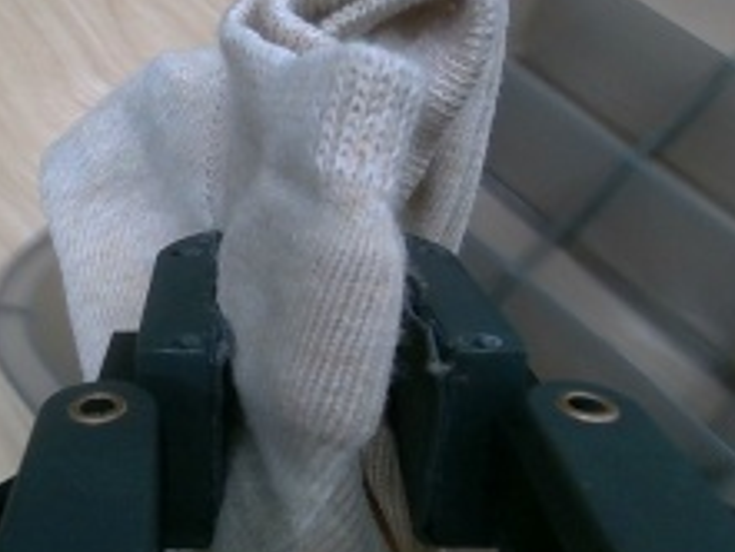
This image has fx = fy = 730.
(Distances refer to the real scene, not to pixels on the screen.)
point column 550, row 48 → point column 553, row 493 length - 11 inches
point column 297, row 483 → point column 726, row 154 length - 11 inches
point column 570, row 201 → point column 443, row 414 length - 8 inches
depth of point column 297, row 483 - 3 inches
